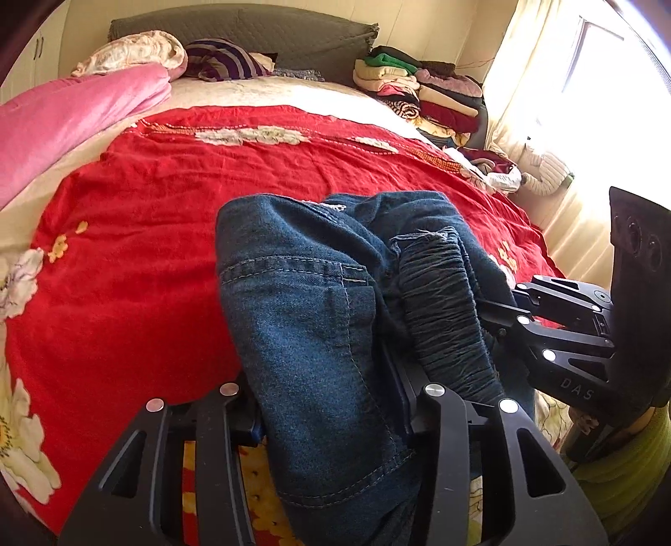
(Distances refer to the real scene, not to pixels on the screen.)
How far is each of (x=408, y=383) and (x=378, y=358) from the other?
0.87 inches

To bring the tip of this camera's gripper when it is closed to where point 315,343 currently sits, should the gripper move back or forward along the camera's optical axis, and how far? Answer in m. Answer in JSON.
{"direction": "back", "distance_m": 0.038}

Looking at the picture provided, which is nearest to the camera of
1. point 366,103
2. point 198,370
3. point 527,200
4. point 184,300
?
point 198,370

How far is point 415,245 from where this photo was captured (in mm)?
126

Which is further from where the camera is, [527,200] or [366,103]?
[527,200]

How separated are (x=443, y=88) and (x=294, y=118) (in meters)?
1.508

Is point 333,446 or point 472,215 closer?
point 333,446

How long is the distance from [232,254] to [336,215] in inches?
2.32

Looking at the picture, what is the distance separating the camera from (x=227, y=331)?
0.159m

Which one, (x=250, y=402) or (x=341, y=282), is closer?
(x=250, y=402)

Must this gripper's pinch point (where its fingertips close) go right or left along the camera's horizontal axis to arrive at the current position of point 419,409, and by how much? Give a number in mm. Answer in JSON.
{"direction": "right", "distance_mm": 27}

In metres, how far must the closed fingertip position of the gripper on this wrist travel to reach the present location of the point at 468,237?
0.104

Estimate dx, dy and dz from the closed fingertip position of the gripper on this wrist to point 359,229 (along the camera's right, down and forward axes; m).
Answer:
(0.014, -0.060, 0.005)

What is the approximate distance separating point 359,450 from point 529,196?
1830 mm

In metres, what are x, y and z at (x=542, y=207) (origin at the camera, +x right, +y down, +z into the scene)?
(1.347, -0.449, 1.213)

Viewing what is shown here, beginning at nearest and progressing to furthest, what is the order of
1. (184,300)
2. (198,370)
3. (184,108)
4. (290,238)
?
1. (290,238)
2. (198,370)
3. (184,300)
4. (184,108)

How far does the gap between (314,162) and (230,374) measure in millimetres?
312

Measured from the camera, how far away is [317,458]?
2.81 inches

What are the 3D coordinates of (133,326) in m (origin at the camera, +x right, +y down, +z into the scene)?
(-0.137, 0.034, 0.135)

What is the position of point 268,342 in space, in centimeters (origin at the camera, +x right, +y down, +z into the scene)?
(-2.2, 2.2, 8.3)

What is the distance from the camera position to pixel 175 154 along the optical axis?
0.273 metres

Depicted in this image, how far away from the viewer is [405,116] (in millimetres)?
1361

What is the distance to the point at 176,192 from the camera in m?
0.227

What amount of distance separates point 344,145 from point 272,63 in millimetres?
1580

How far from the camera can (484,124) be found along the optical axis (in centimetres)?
139.3

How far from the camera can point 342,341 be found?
9.8 cm

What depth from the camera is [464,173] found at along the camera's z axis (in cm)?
52.4
